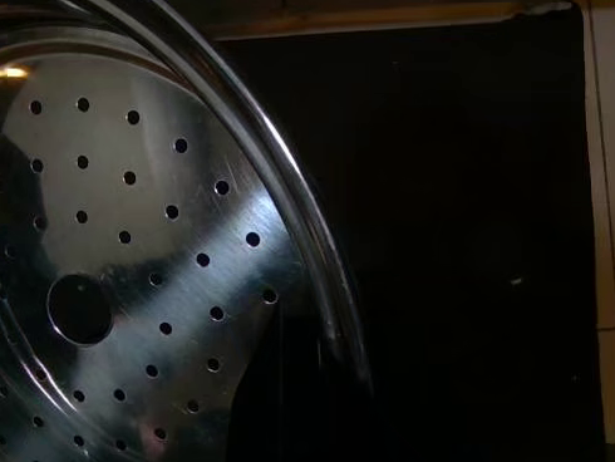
the point at column 147, row 457 further from lens than the point at column 397, row 25
(Y/N) N
How much is the distance from the point at column 397, row 25 to the round perforated steel steamer tray at column 102, row 286? No need to be exact. Reply in plain English. The round perforated steel steamer tray at column 102, row 286 lies at a distance from the point at column 397, row 25 of about 507 mm.
What's the depth to the point at column 75, row 285? No need to be exact. Reply in plain English. The estimated depth of the point at column 75, row 285 from the camera is 174 mm.
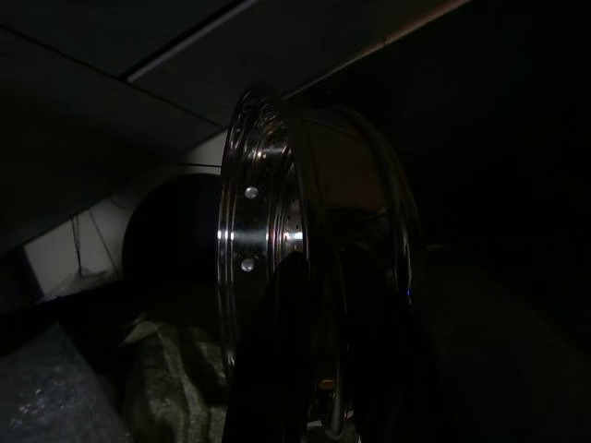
the point at column 150, row 37 further from lens than the shiny steel pan at column 277, row 250
(Y/N) Y
How much is the distance from the point at column 102, row 418 to the point at column 181, row 155? No need to be exact. Reply in plain English. The point at column 181, row 155 lies at a distance from the point at column 102, row 418 of about 423 mm.
What's the depth to the point at column 85, row 122? No need to be exact. Reply in plain English. The estimated depth of the point at column 85, row 122 from the camera is 386 mm.
